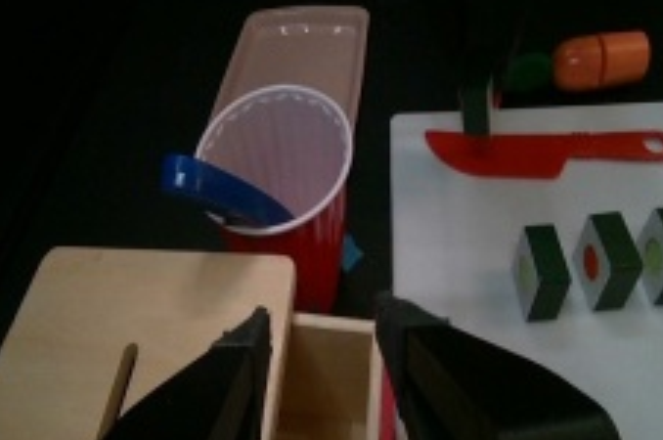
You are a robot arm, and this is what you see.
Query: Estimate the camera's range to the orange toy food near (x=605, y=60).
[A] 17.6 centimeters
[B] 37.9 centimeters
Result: B
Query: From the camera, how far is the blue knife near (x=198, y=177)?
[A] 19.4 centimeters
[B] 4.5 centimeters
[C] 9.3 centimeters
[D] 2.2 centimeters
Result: A
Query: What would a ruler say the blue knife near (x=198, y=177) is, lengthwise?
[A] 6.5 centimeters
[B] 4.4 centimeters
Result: A
